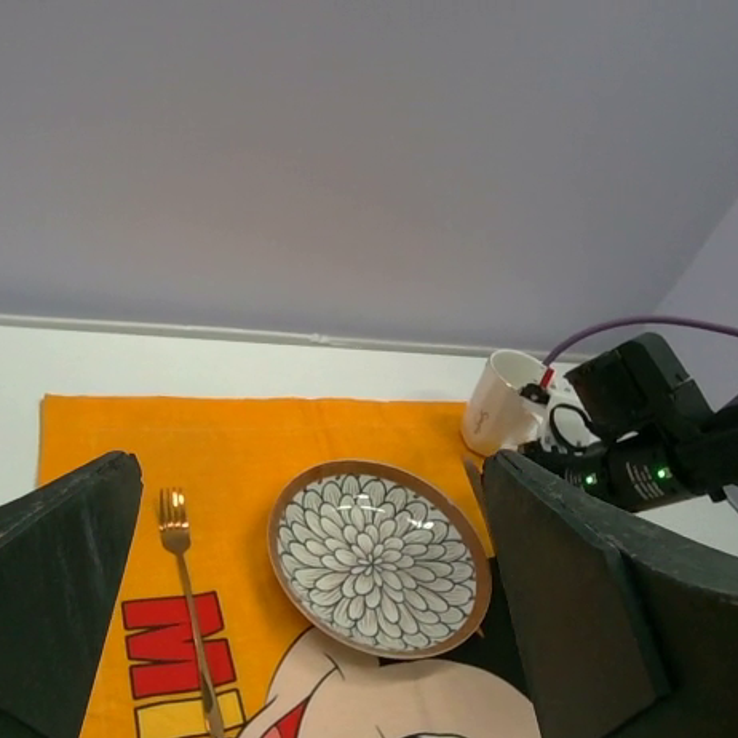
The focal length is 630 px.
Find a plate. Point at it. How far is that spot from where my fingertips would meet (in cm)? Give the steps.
Where the fingertips would meet: at (312, 460), depth: about 14.9 cm
Plate: at (380, 559), depth: about 57.1 cm
Ahead = object depth - fingertip depth = 57.1 - 14.9 = 42.2 cm
Right of the fingertips: about 4.6 cm
Down from the fingertips: about 13.7 cm
Total distance = sqrt(ahead^2 + right^2 + down^2) = sqrt(42.2^2 + 4.6^2 + 13.7^2) = 44.6 cm
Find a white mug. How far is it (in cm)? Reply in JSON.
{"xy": [500, 419], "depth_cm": 69.4}
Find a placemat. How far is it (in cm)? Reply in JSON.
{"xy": [305, 702], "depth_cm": 46.1}
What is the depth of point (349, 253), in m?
0.783
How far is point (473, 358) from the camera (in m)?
0.919
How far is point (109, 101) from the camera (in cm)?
59.4
